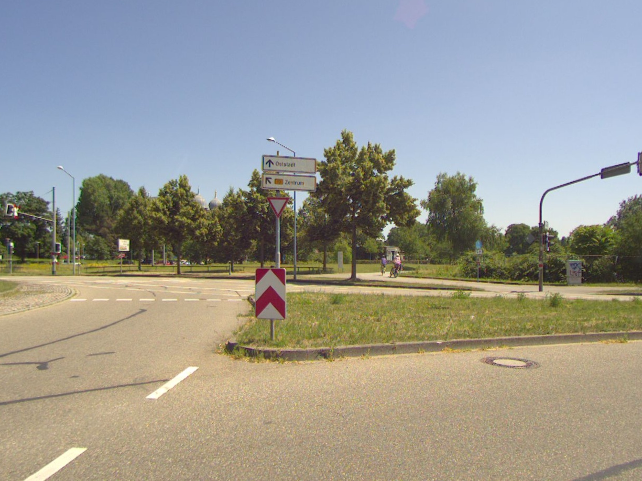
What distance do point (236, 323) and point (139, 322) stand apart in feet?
6.94

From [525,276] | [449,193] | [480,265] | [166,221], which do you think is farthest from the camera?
[449,193]

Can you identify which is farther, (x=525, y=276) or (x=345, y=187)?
(x=525, y=276)

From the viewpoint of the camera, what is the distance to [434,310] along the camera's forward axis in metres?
11.5

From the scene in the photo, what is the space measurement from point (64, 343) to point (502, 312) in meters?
8.67

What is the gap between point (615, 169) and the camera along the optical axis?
79.2 ft

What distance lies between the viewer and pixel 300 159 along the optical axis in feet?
61.3

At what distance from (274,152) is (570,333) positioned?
11.7 metres

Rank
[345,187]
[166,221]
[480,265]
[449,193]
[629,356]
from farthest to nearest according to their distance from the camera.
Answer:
[449,193] > [166,221] > [480,265] > [345,187] > [629,356]

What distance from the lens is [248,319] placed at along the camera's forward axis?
10.3 metres

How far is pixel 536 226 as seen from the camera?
29719 mm

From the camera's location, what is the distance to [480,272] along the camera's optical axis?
42.3 meters

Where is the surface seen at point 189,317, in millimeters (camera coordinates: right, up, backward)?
(-2966, -1674, -11349)

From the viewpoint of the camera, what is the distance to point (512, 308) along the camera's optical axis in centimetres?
1230

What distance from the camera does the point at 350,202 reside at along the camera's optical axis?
124ft

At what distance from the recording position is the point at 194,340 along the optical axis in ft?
27.8

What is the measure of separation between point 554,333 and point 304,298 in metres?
6.73

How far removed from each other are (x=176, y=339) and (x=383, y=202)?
29940 millimetres

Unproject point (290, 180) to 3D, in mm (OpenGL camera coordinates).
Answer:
(-1132, 2060, -18570)

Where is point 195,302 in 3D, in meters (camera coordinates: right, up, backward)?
(-3.74, -1.77, -15.01)

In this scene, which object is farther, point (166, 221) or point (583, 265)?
point (166, 221)

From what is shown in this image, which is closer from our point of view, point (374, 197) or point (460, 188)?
point (374, 197)

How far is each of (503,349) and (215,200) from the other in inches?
1994
